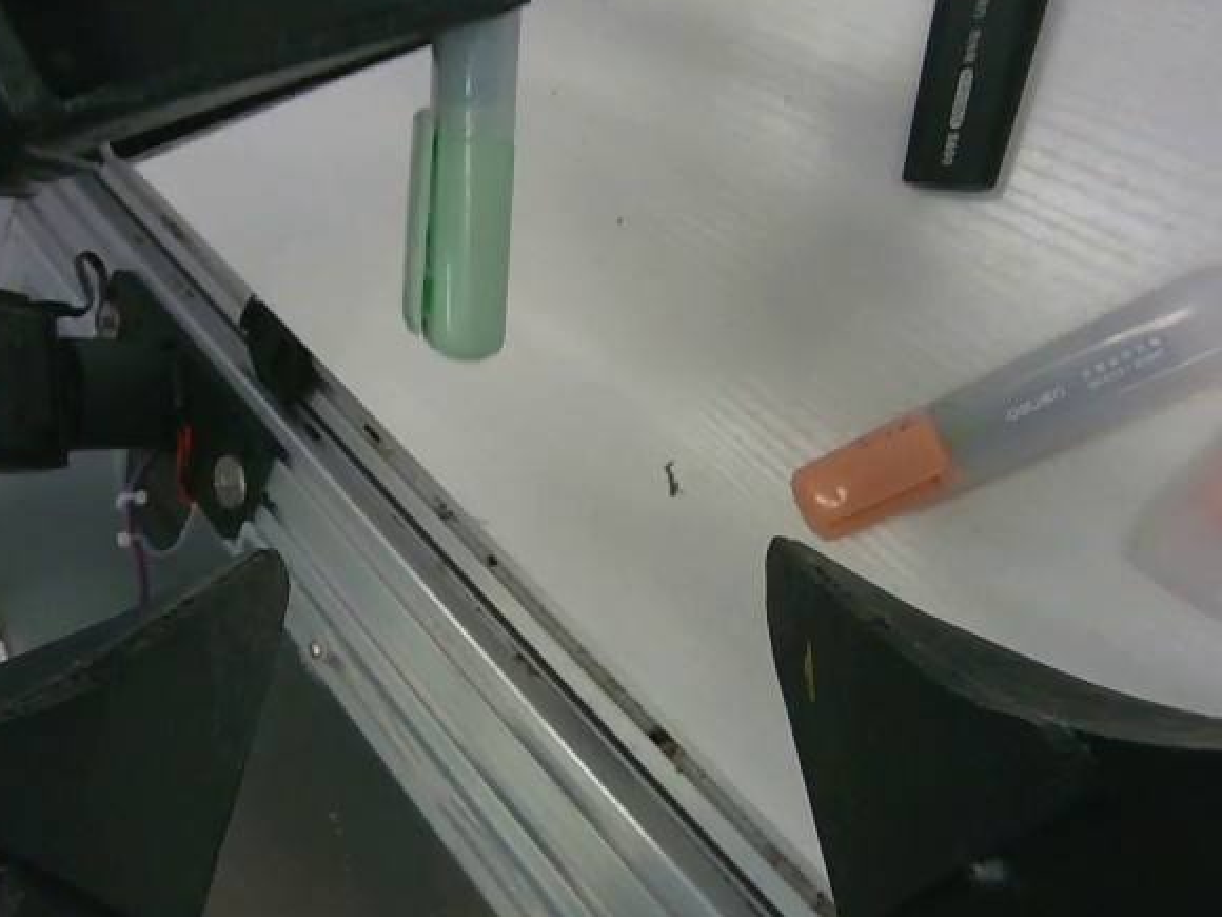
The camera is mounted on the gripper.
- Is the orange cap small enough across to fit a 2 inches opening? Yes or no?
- yes
